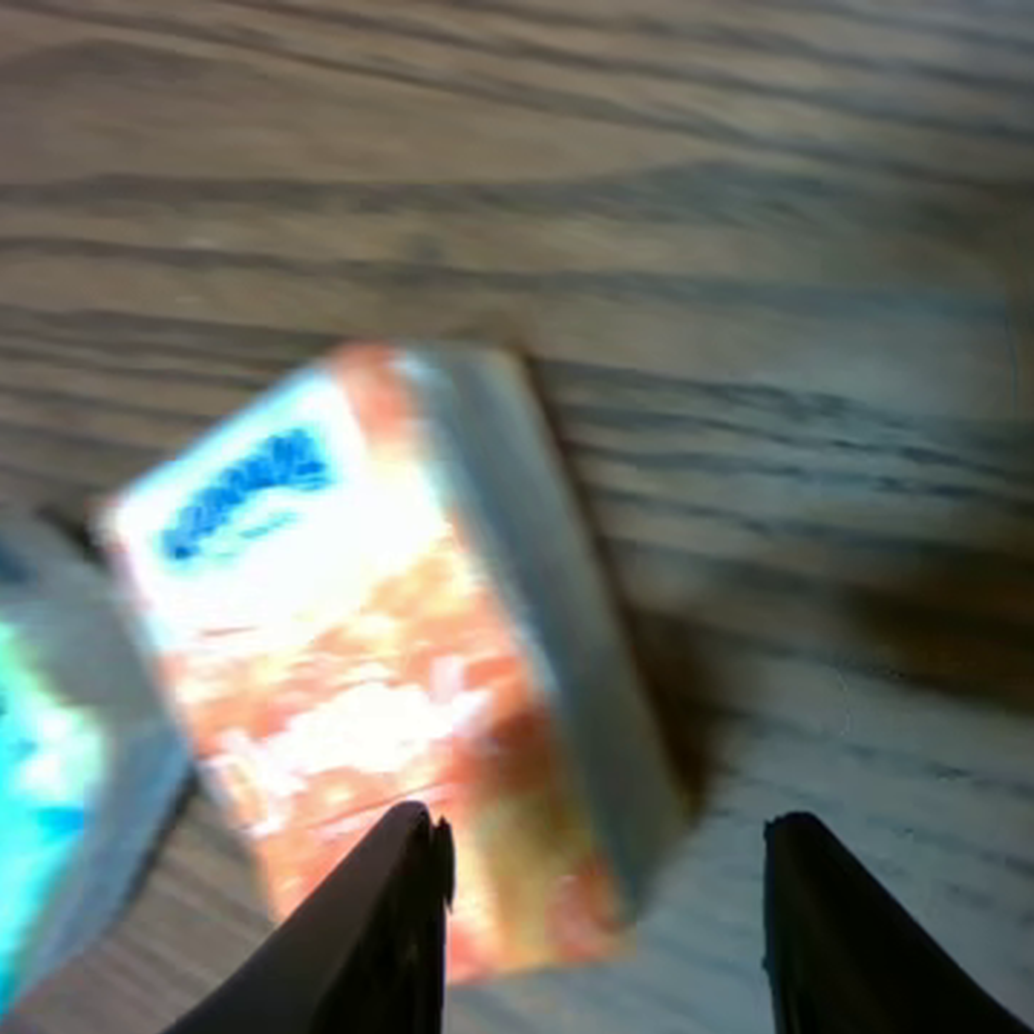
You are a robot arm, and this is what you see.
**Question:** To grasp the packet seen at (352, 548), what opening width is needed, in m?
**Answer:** Just about 0.055 m.

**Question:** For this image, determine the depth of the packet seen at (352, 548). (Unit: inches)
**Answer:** That's 4.0 in.

